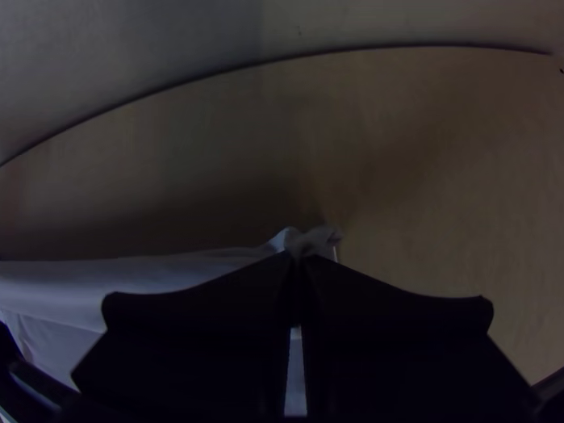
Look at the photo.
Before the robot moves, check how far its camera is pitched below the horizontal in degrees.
79

